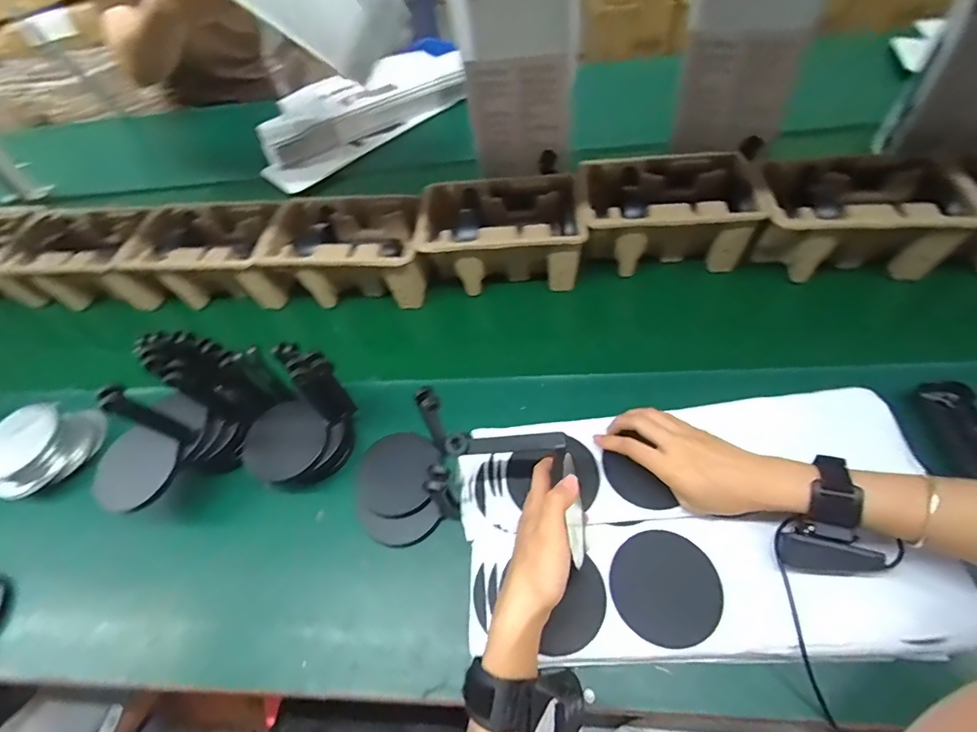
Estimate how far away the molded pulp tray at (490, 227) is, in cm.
69.9
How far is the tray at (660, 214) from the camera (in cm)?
68.5
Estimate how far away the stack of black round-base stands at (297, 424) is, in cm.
53.4
